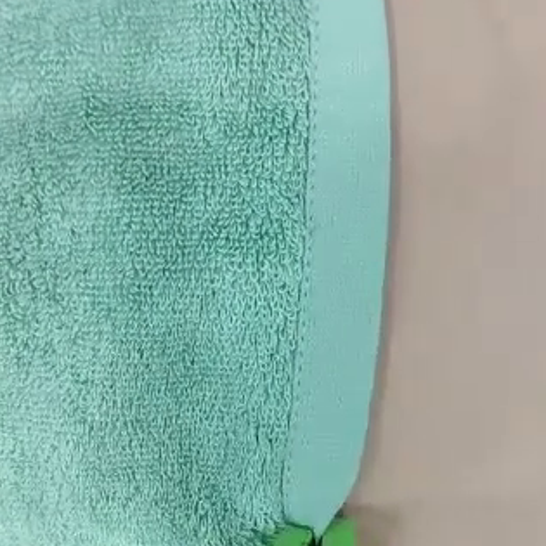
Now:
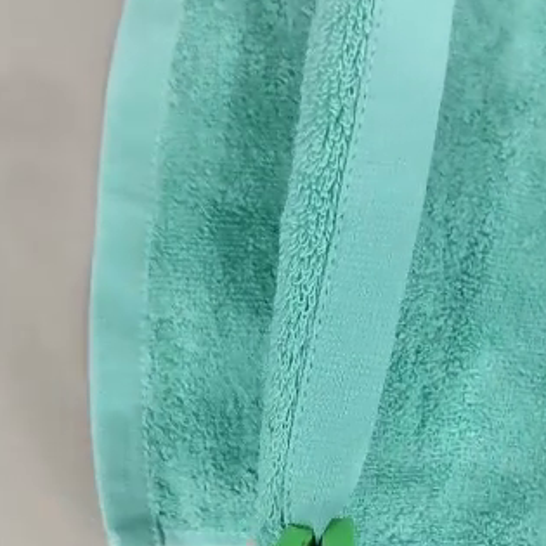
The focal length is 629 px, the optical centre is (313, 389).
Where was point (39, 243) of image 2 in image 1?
out of view
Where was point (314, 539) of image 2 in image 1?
on the gripper
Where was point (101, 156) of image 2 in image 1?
out of view
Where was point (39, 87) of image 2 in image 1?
out of view
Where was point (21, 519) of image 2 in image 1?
out of view
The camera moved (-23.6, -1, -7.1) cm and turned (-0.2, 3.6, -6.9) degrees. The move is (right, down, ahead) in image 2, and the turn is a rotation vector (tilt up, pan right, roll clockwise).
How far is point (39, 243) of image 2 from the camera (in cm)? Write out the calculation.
Match in image 1: out of view, so can't triangulate
Estimated depth: about 17.4 cm
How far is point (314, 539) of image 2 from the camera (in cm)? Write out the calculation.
Match in image 1: it moves with the camera, so can't triangulate
Estimated depth: about 14.8 cm
